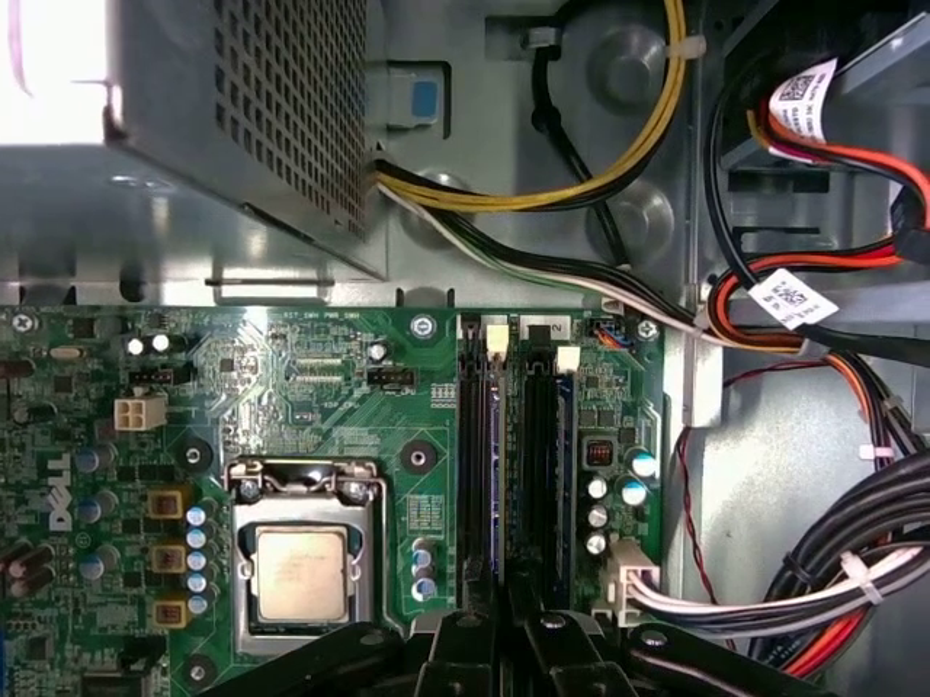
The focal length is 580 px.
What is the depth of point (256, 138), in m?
0.078
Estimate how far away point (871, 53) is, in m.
0.117
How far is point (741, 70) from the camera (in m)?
0.138
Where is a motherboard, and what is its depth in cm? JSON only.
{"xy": [313, 365], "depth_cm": 19.0}
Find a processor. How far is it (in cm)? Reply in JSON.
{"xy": [301, 571], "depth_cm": 18.7}
